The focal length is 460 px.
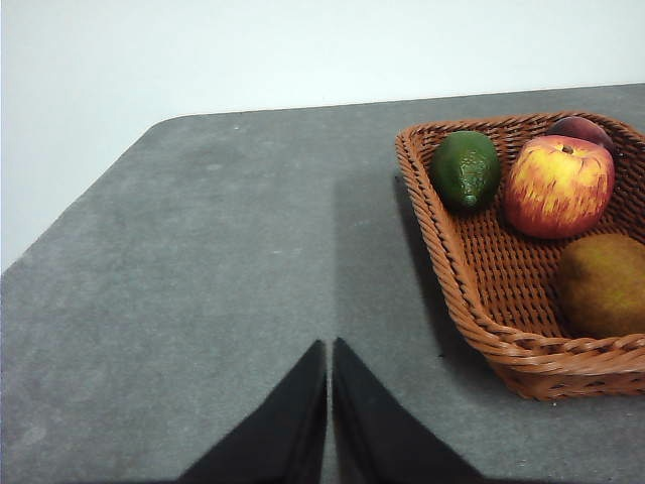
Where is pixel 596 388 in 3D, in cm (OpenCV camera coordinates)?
(12.7, 7.0, 22.0)

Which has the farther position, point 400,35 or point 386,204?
point 400,35

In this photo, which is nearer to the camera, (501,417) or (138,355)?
(501,417)

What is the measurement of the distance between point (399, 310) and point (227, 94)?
20.04 inches

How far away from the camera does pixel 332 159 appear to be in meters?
0.525

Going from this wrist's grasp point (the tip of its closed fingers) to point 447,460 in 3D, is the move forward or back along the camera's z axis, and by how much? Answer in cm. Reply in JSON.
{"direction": "back", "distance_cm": 5.2}

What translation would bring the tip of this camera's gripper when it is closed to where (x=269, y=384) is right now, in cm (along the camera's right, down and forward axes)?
(-3.5, 5.0, 13.5)

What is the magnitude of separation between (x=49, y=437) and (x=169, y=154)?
40.2 centimetres

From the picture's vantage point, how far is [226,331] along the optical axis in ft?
0.975

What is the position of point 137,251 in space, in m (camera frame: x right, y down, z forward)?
(-0.161, 0.008, 0.385)

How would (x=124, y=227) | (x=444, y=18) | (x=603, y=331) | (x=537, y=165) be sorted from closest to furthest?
(x=603, y=331)
(x=537, y=165)
(x=124, y=227)
(x=444, y=18)

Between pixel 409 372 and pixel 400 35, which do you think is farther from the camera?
pixel 400 35

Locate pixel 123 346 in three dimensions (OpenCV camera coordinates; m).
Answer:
(-0.131, 0.066, 0.291)

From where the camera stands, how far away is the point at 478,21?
0.643 m

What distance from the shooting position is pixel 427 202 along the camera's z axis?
1.006 ft

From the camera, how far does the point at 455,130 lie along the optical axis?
1.374 feet

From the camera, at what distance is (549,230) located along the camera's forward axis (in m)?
0.319

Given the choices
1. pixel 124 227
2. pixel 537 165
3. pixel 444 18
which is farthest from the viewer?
pixel 444 18

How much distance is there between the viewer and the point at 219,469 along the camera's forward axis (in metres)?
0.069

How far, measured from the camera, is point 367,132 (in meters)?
0.595

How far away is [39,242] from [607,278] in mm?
436

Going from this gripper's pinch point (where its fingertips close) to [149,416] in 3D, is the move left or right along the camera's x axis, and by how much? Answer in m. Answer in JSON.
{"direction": "left", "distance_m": 0.097}

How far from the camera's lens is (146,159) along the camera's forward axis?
1.863 ft

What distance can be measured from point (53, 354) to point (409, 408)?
22.2 centimetres

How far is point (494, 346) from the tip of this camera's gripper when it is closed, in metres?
0.100

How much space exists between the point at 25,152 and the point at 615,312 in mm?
821

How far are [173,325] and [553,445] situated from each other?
9.09 inches
